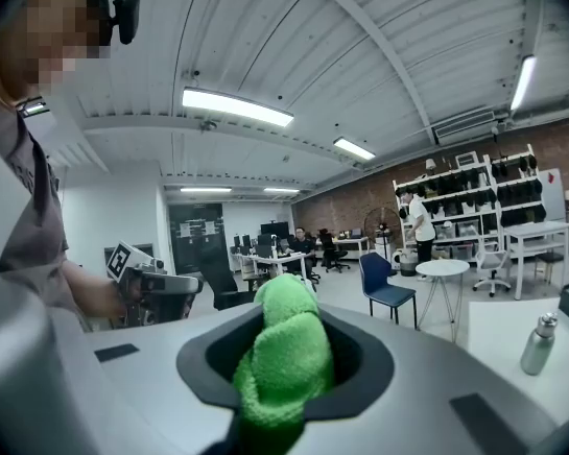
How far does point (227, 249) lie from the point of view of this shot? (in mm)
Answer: 5385 mm
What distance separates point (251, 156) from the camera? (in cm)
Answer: 310.9 cm
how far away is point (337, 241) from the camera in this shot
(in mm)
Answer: 4579 mm
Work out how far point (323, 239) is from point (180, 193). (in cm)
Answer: 444.4 cm
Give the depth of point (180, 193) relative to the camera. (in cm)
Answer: 420.9 cm
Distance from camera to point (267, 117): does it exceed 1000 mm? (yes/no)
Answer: yes
